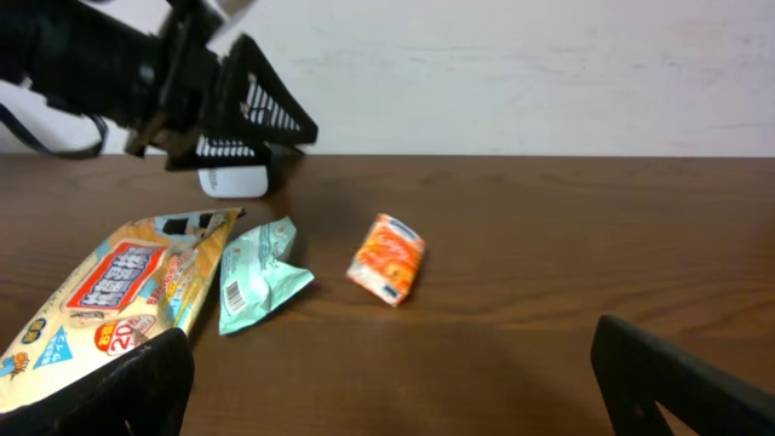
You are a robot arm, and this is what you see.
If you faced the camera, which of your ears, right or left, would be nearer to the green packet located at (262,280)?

right

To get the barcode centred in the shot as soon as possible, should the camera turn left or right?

left

